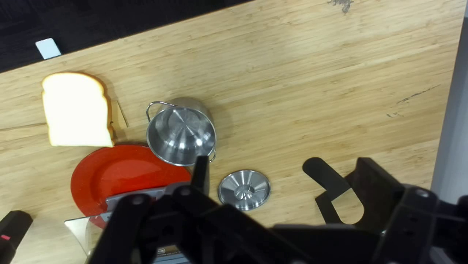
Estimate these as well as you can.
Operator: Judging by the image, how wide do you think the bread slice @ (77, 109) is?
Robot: 113 mm.
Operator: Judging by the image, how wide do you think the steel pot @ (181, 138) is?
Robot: 121 mm.
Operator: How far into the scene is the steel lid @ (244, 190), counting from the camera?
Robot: 616 mm.
